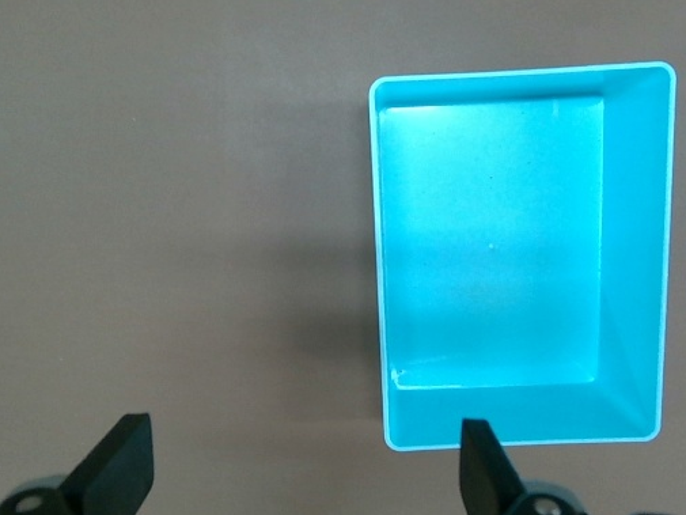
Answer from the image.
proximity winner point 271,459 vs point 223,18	point 223,18
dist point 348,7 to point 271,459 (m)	0.476
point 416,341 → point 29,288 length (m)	0.412
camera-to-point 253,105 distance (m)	0.514
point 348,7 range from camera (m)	0.494
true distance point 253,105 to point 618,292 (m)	0.397
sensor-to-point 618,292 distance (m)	0.499
